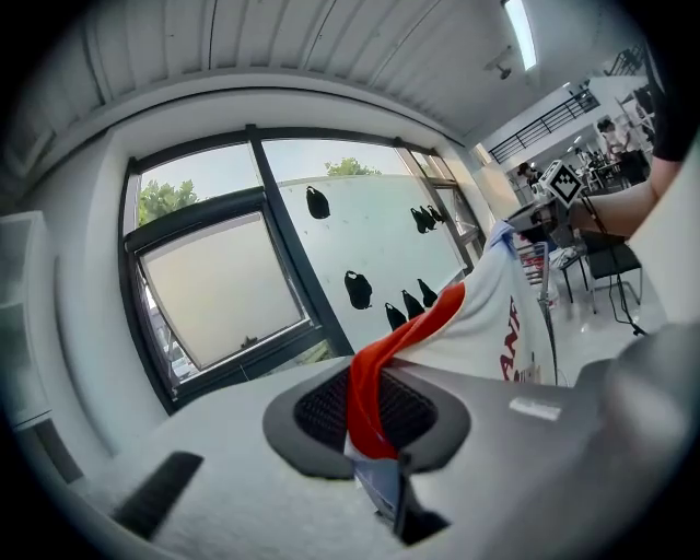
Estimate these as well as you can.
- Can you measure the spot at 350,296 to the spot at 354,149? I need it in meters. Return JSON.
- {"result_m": 1.435}
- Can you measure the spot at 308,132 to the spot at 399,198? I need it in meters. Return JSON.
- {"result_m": 1.024}
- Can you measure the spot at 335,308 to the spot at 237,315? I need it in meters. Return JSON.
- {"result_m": 0.542}
